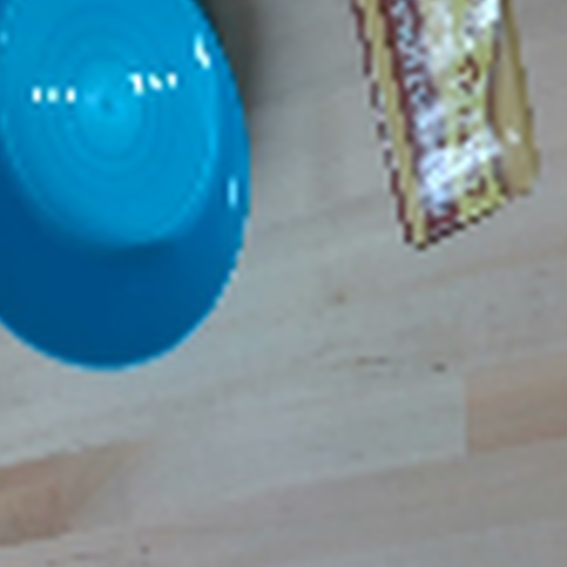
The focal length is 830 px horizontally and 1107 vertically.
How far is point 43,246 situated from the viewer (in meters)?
0.34

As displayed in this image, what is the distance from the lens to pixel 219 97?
0.32m

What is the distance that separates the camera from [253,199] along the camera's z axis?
1.114 ft

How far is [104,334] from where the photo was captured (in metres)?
0.33

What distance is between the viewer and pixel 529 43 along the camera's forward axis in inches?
12.56

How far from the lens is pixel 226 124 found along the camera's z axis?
31.9cm

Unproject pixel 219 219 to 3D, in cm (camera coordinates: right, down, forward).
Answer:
(-2.5, -1.9, 32.4)

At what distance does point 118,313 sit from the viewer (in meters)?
0.33

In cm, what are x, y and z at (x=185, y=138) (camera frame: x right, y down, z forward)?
(-3.9, -4.3, 33.1)

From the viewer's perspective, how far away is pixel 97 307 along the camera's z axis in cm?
33.6
